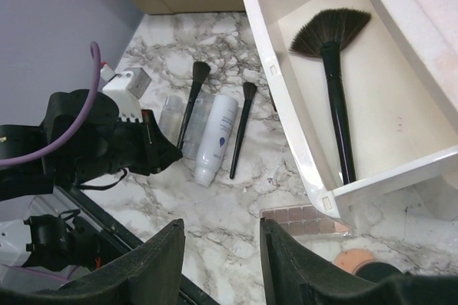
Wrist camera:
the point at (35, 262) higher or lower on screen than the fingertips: lower
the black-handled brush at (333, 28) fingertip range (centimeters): 25
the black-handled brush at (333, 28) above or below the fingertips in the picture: above
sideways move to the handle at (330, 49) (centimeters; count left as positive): -10
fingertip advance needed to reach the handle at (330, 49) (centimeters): 20
